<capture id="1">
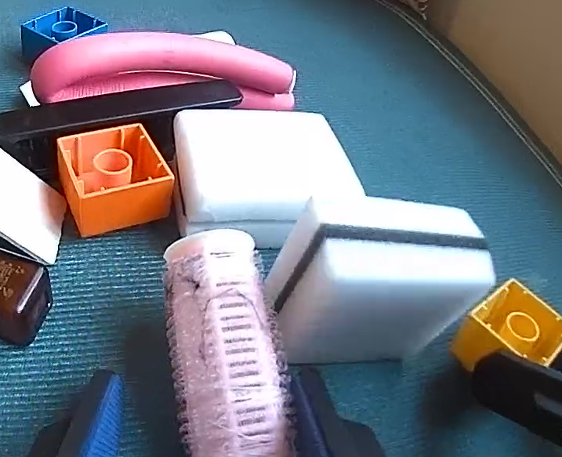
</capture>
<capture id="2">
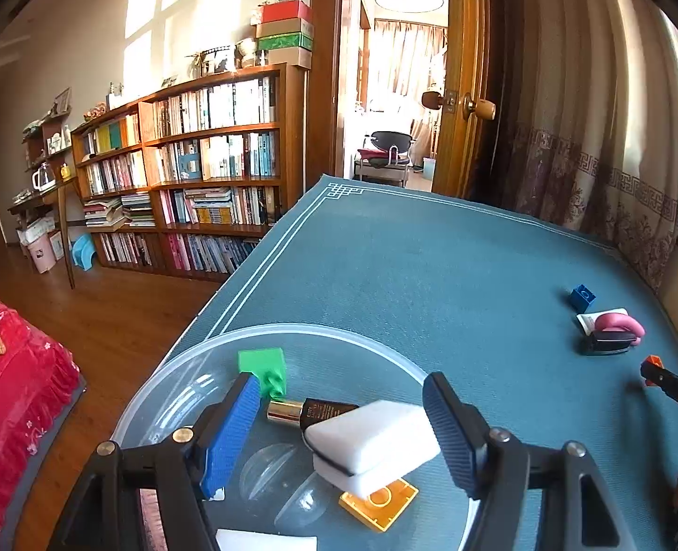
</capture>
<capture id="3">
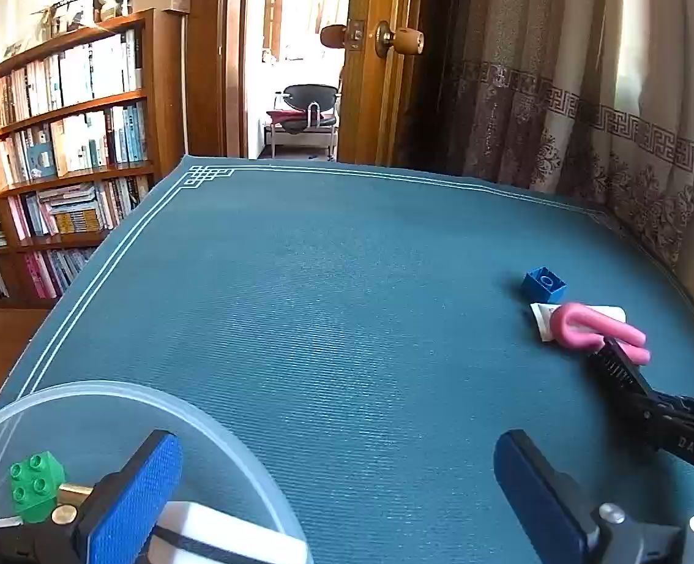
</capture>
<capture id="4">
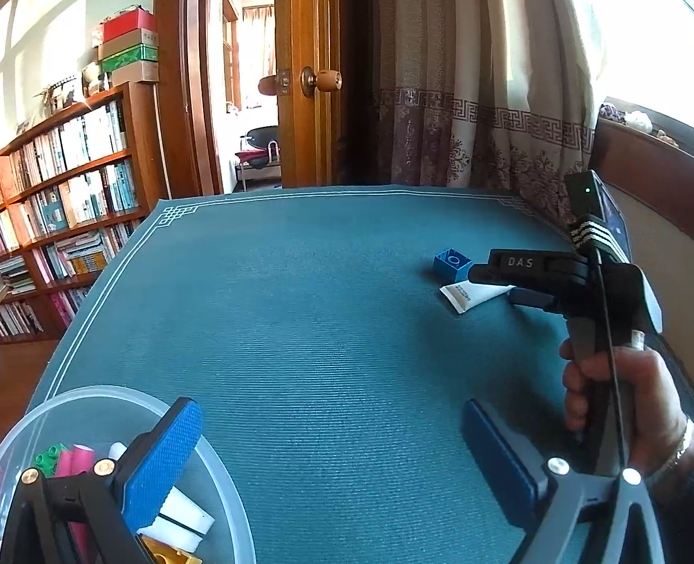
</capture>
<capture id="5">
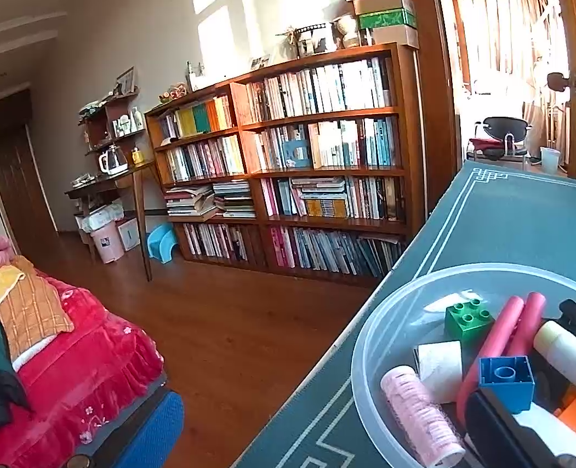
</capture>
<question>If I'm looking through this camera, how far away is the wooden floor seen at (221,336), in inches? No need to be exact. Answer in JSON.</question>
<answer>{"answer_in": 56}</answer>
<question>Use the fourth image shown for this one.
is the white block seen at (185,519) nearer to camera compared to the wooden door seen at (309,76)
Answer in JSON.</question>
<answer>{"answer": true}</answer>
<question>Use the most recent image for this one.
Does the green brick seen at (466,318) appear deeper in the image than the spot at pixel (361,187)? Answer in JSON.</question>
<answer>{"answer": false}</answer>
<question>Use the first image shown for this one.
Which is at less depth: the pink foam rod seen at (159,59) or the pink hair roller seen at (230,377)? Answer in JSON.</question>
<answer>{"answer": "pink hair roller"}</answer>
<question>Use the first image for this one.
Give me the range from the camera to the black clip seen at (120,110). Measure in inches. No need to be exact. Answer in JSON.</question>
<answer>{"answer_in": 6}</answer>
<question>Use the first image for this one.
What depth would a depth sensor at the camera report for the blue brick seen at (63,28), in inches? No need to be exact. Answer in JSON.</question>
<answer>{"answer_in": 8}</answer>
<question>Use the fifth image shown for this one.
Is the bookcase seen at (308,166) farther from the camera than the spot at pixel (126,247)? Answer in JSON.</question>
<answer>{"answer": false}</answer>
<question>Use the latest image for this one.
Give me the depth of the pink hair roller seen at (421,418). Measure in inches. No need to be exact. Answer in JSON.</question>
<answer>{"answer_in": 6}</answer>
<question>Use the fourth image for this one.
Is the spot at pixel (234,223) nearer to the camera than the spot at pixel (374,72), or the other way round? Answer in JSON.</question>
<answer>{"answer": "spot at pixel (234,223)"}</answer>
